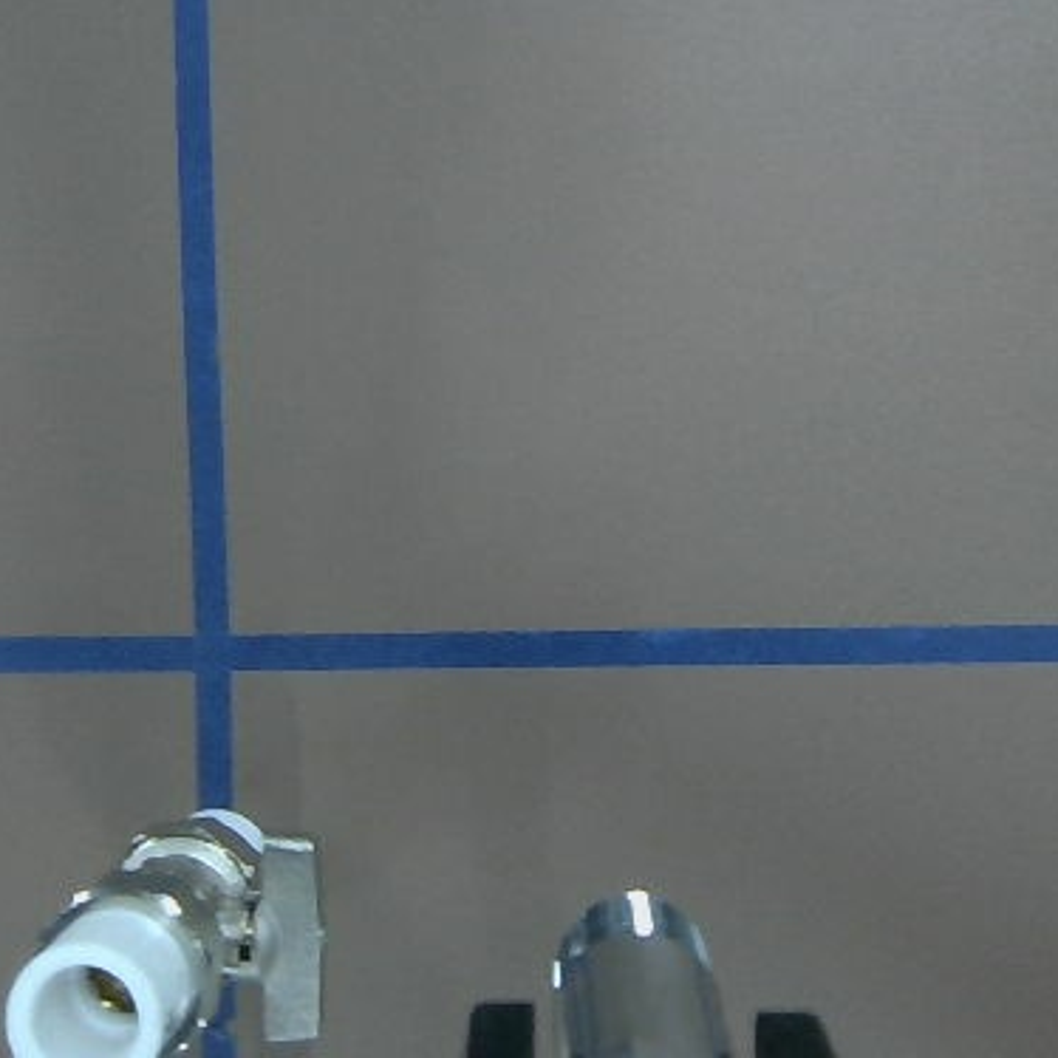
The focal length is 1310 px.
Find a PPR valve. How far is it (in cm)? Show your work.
Pixel: (207, 903)
Edge pixels: (46, 933), (321, 933)
Apparent size = 321 - 46 = 275 px
True size ≈ 6.3 cm
Depth = focal length * true size / apparent size = 1310 * 6.3 / 275 = 30.0 cm
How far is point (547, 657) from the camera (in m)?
0.358
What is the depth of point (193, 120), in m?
0.373
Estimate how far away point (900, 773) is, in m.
0.348
